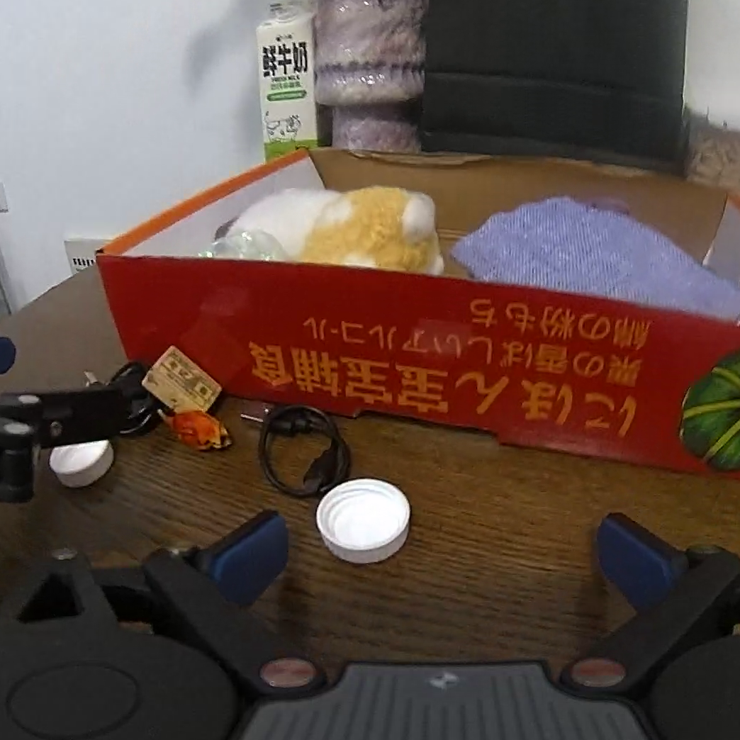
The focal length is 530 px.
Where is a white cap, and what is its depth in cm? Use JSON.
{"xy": [364, 520], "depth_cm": 16.7}
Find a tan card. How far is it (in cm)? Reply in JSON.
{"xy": [182, 380], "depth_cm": 21.2}
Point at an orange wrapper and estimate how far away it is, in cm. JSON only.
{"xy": [203, 429], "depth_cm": 19.8}
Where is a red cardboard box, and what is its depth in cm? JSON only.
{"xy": [488, 363], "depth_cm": 18.5}
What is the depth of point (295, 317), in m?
0.193
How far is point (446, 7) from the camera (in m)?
0.419
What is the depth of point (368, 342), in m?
0.192
